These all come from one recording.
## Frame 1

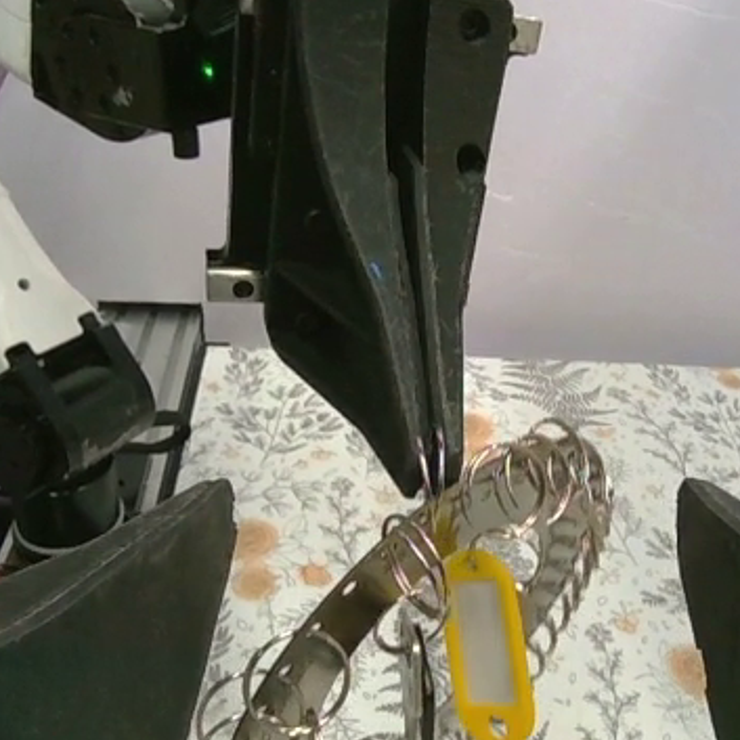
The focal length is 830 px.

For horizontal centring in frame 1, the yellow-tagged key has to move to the left.
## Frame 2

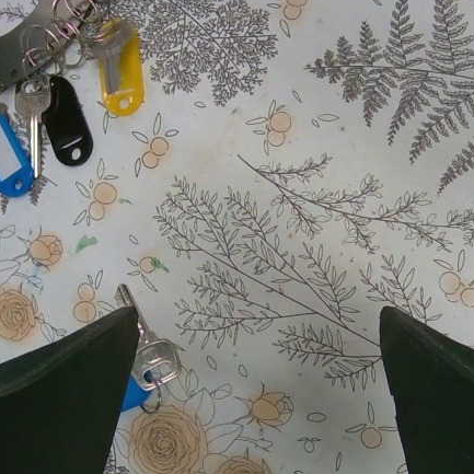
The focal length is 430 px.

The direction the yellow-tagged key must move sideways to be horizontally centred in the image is right.
